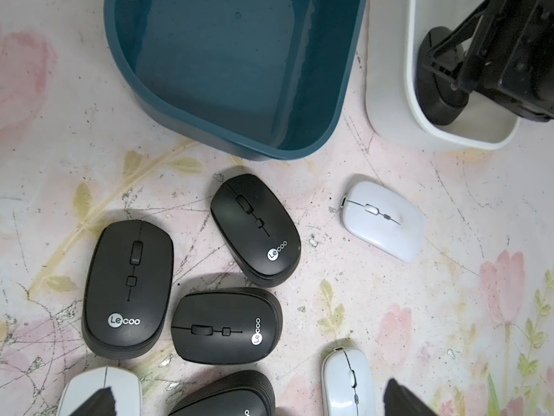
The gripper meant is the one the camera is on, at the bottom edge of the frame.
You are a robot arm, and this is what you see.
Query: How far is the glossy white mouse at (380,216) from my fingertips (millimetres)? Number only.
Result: 244
